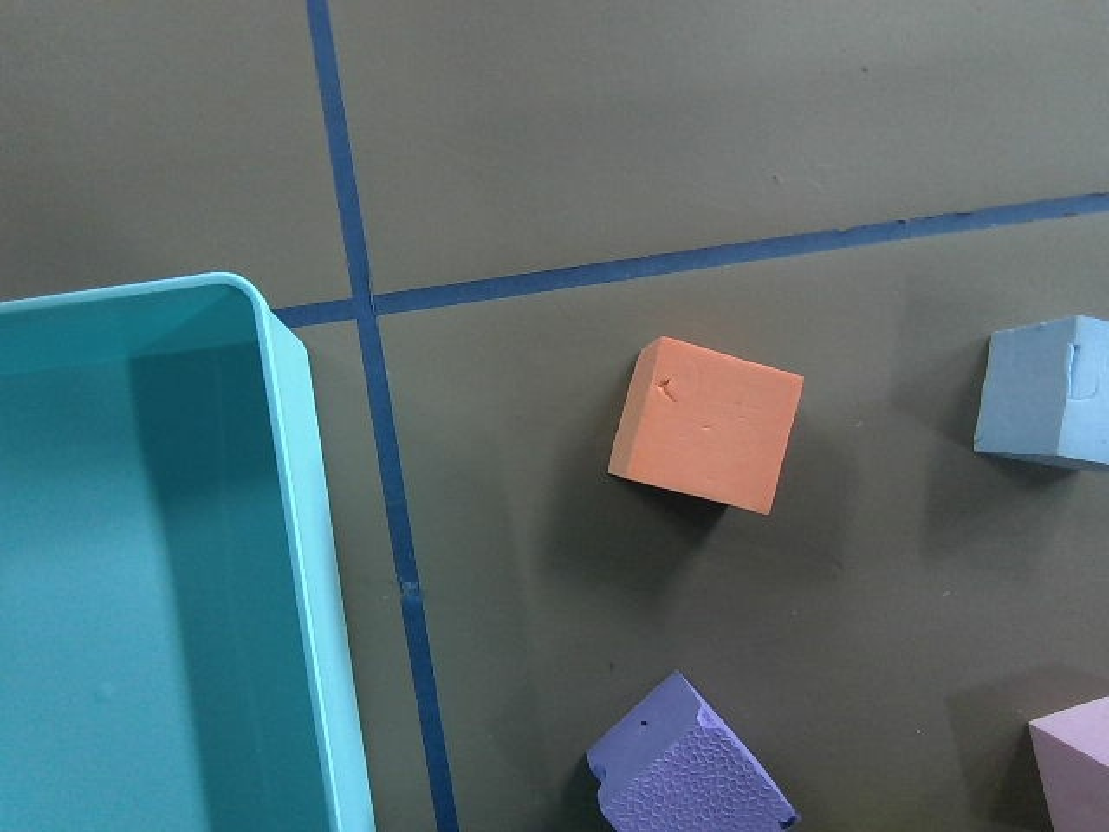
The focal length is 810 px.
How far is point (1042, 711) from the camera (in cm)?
40.3
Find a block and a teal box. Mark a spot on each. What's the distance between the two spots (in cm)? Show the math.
Block: pixel (706, 420), depth ~ 33.3 cm
Teal box: pixel (179, 685), depth ~ 36.8 cm
Difference across the image ~ 26.4 cm
Depth difference = 36.8 - 33.3 = 3.5 cm
Distance = sqrt(difference across the image**2 + depth difference**2) = sqrt(26.4**2 + 3.5**2) = 26.6 cm
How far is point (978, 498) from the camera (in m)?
0.402
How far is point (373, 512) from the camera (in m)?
0.379
